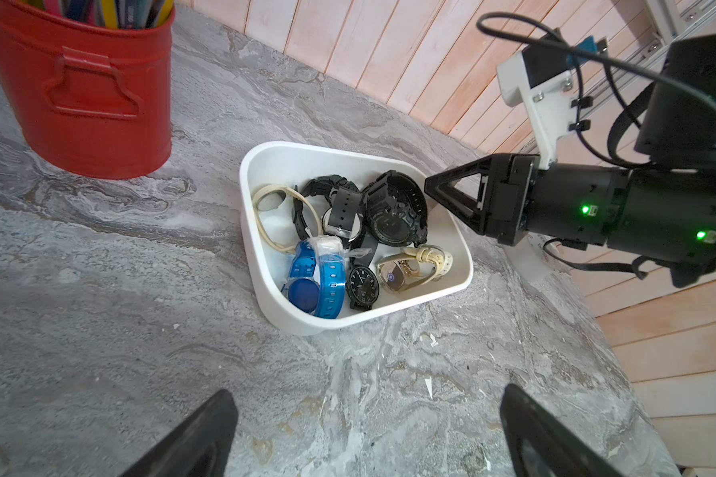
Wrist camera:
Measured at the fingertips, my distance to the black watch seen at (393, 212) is 19.5 centimetres.
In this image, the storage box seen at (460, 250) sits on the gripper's right.
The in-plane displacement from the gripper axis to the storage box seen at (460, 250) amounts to 10.9 centimetres to the right and 6.0 centimetres down.
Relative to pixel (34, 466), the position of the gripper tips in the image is higher.
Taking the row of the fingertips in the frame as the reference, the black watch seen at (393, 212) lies above it.
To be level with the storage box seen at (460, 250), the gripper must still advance 21.8 centimetres.
